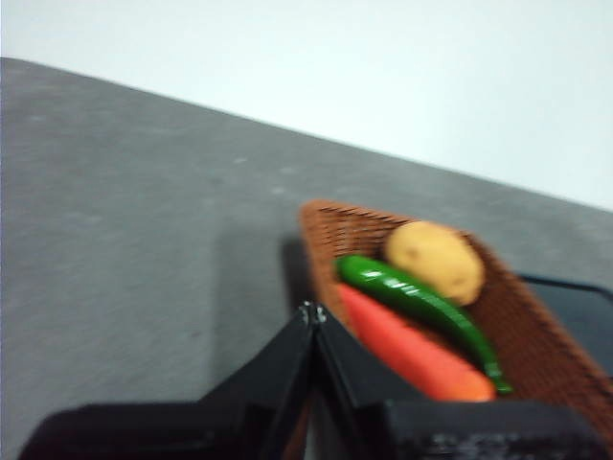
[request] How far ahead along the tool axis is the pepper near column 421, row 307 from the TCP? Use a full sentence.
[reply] The approach depth from the fingertips to the pepper near column 421, row 307 is about 7.7 in.
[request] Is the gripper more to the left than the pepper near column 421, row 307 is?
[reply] yes
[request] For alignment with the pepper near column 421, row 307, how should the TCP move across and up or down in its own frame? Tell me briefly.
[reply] Shift 3.5 in to the right and 4.4 in down.
